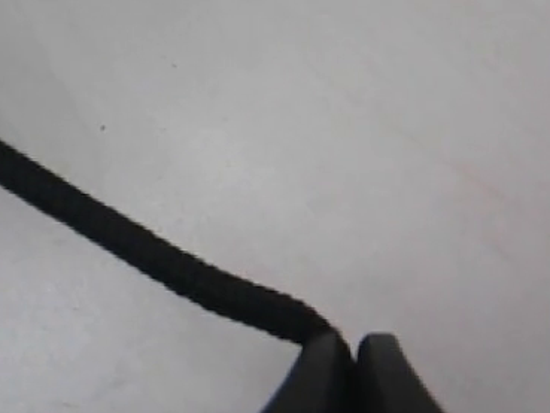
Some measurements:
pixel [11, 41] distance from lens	6.8 inches
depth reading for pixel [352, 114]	6.9 inches
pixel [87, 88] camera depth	6.8 inches
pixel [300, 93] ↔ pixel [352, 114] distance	0.5 inches
